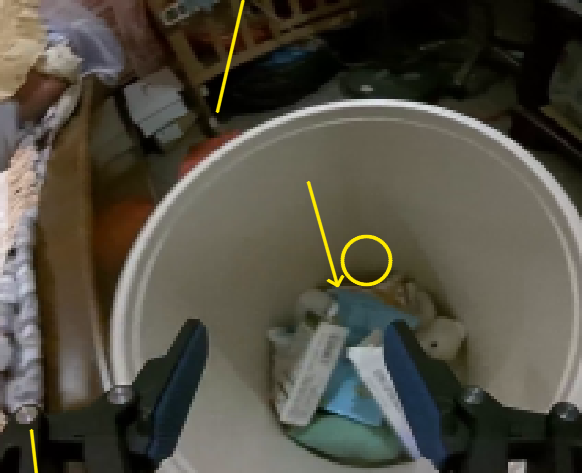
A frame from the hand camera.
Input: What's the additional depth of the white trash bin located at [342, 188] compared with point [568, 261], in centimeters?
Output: 15.0
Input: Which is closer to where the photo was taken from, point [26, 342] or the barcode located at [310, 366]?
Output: point [26, 342]
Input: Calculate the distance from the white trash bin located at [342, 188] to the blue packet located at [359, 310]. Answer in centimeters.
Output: 12.7
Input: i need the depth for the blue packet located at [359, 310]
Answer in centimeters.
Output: 33.2
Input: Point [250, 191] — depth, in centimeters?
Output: 25.9
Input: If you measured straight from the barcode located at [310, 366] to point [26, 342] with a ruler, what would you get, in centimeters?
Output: 23.9
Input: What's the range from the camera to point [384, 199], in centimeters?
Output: 28.8
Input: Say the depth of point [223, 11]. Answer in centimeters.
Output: 83.3
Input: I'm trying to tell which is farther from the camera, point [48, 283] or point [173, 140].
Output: point [173, 140]
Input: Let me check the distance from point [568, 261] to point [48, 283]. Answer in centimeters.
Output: 34.7
